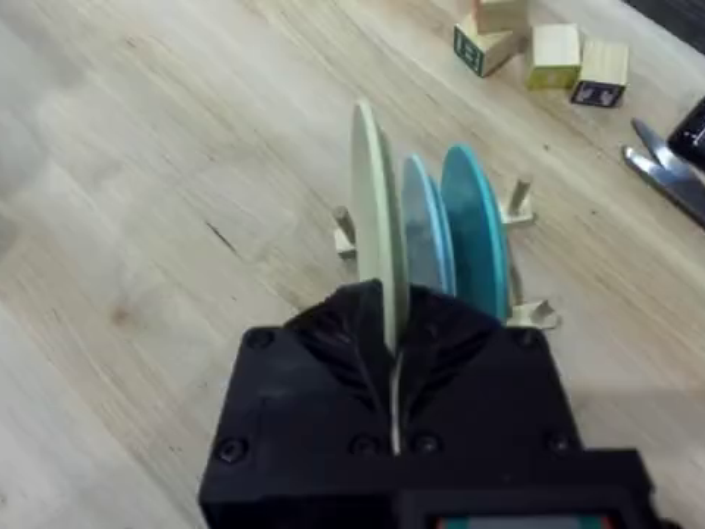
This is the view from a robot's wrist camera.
Please estimate how far the light blue plate @ (420, 221) lies from the teal plate @ (472, 221). 2.3 centimetres.
The dish rack @ (533, 312) is how far from the camera? 31.7 centimetres.
Which one is deeper in the image, the teal plate @ (472, 221) or the point at (116, 31)? The point at (116, 31).
